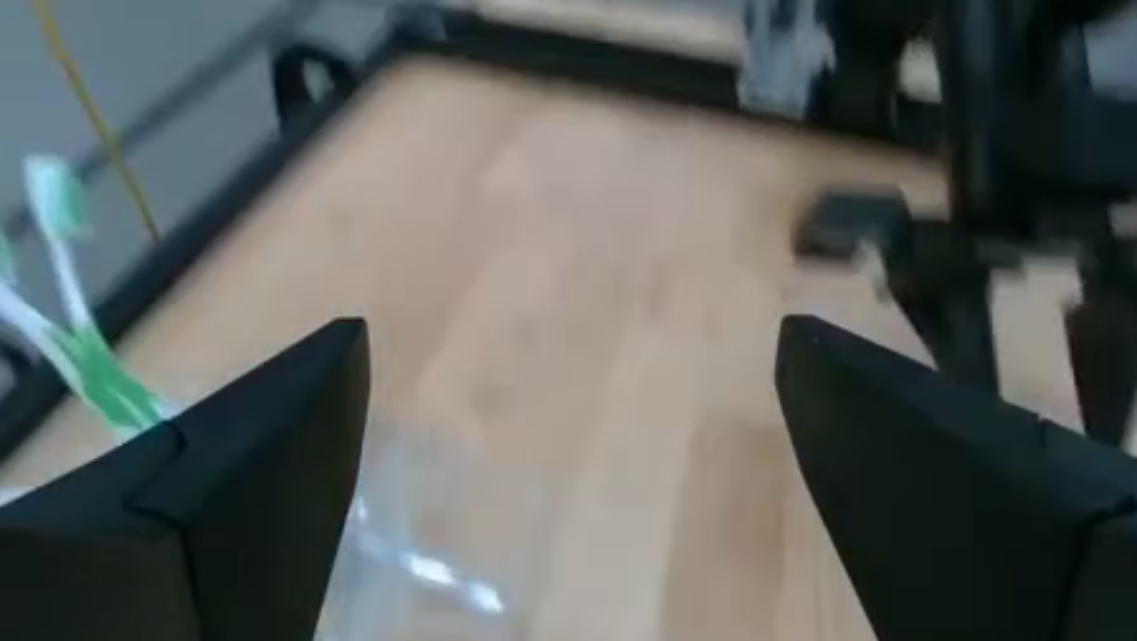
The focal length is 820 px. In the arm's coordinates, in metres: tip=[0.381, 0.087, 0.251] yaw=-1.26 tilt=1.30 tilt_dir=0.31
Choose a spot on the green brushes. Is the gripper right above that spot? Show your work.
Green brushes: at (6, 285)
Going straight down, the gripper lands: below the image
Gap right in the image: about -0.172 m
Gap up in the image: about 0.127 m
Image right, in the arm's axes = (cos(yaw), sin(yaw)) = (cos(-1.26), sin(-1.26)) = (0.306, -0.952)
Image up, in the arm's axes = (-sin(yaw), cos(yaw)) = (0.952, 0.306)
Move = gap right * image right + gap up * image up = -0.172 * (0.306, -0.952) + 0.127 * (0.952, 0.306) = (0.068, 0.203) m
Target = tip + move = (0.381, 0.087) + (0.068, 0.203) = (0.449, 0.290) m
Length of the move = sqrt(0.068^2 + 0.203^2) = 0.214 m
Lined up (within 0.02 m)? 0.214 >= 0.02, so no
